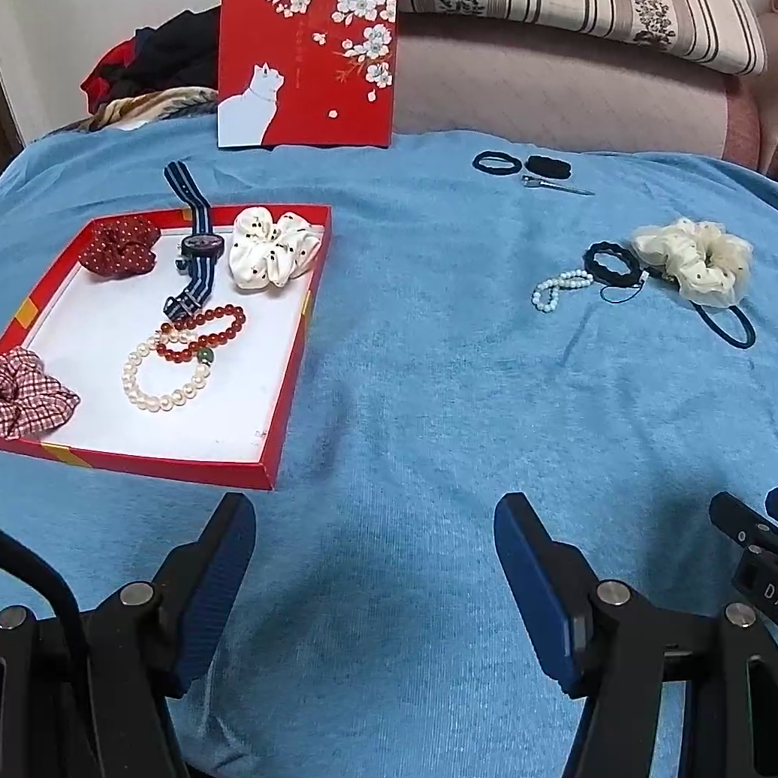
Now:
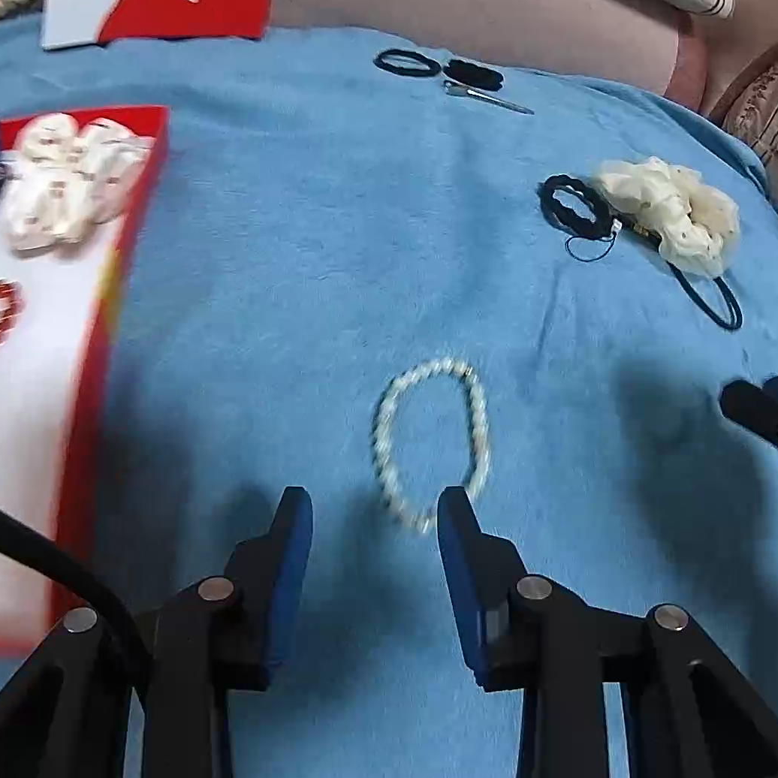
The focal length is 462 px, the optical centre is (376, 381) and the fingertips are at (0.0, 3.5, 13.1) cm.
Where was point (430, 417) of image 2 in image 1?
[486, 390]
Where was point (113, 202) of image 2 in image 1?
[303, 265]
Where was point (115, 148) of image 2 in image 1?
[304, 233]
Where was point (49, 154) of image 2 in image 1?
[256, 233]
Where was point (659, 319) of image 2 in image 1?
[672, 340]
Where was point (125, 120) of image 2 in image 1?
[303, 214]
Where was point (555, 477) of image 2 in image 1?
[564, 428]
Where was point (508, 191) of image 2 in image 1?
[558, 258]
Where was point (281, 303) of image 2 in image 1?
[404, 327]
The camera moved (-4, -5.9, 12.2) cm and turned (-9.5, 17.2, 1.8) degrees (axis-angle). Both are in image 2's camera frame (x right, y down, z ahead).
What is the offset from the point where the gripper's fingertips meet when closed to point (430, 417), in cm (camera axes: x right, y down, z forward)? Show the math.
In image 1: (486, 390)
Lens distortion: small
Without the rotation = (486, 390) rotated by (9.5, -17.2, -1.8) degrees = (344, 312)
Disparity in y = 312 - 417 = -105 px
Pixels from centre = 312 - 381 = -69 px
Depth = (focal length × move down - pixels from centre × move ahead) / disparity = (462 × (-5.9) - (-69) × 12.2) / (-105) = (-2725.8 - (-841.8)) / (-105) = -1884 / (-105) = 17.9 cm
Right of the camera = (x - centre x) × depth / focal length = (430 - 376) × 17.9 / 462 = 2.1 cm
Down from the camera = (y - centre y) × depth / focal length = (417 - 381) × 17.9 / 462 = 1.4 cm
Offset = (right, down, depth) - fingertips = (2.1, 1.4, 17.9) - (0.0, 3.5, 13.1) = (2.1, -2.1, 4.8) cm
Is that point where the fingertips would close? no
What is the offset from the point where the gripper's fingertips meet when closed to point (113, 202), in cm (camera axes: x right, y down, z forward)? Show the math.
In image 1: (303, 265)
Lens distortion: too large to triangulate
Depth by eye ≈ 16.5 cm
Right of the camera ≈ -11.3 cm
Down from the camera ≈ -7.7 cm
Offset = (right, down, depth) - fingertips = (-11.3, -7.7, 16.5) - (0.0, 3.5, 13.1) = (-11.3, -11.2, 3.4) cm
Is that point where the fingertips would close? no
